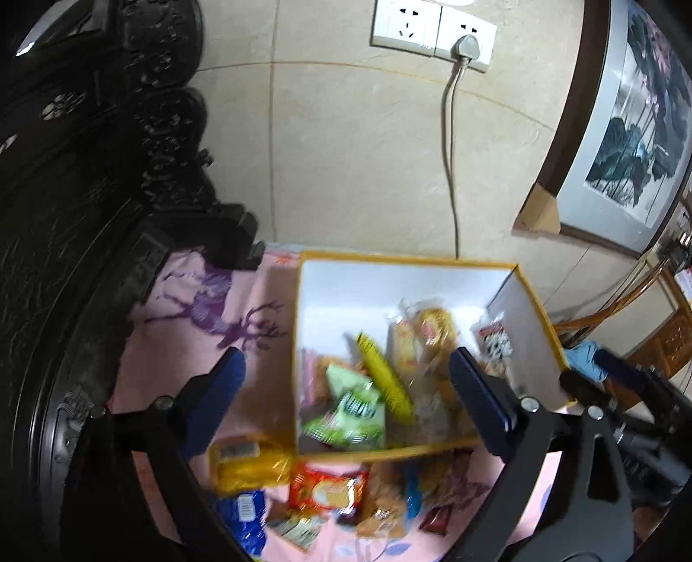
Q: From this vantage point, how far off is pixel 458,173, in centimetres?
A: About 39.5 centimetres.
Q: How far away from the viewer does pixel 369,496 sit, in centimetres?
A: About 20.7 centimetres.
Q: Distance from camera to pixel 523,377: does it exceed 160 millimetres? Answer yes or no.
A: Yes.
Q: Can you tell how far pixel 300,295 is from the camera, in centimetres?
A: About 30.1 centimetres.
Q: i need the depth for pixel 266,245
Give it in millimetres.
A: About 492 millimetres.
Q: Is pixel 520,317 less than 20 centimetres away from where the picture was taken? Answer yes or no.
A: No.
